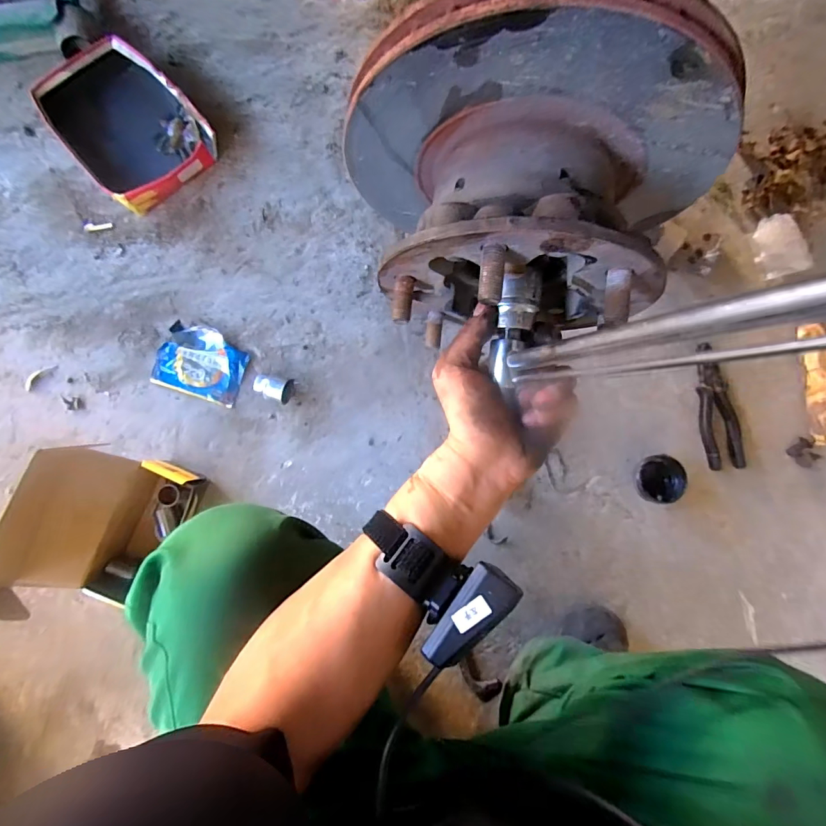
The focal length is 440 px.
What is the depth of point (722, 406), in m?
0.67
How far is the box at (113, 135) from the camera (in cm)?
63.1
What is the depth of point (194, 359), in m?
0.62
